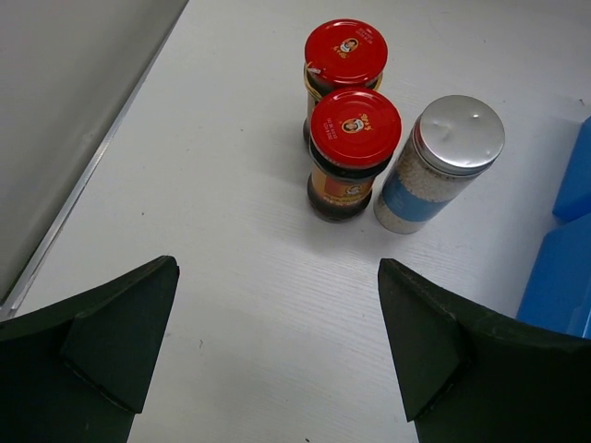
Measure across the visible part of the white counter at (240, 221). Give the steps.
Actual span ~ 51.7 cm
Endpoints: (66, 221), (553, 221)
Span in pixels = 553 - 66 = 487 px
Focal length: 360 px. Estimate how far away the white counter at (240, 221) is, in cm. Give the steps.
Distance = focal length * actual span / span in pixels = 360 * 51.7 / 487 = 38.2 cm
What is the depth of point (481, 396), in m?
0.067
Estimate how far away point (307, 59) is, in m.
0.281
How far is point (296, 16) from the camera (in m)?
0.468
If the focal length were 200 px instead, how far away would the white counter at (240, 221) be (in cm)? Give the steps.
Distance = focal length * actual span / span in pixels = 200 * 51.7 / 487 = 21.2 cm
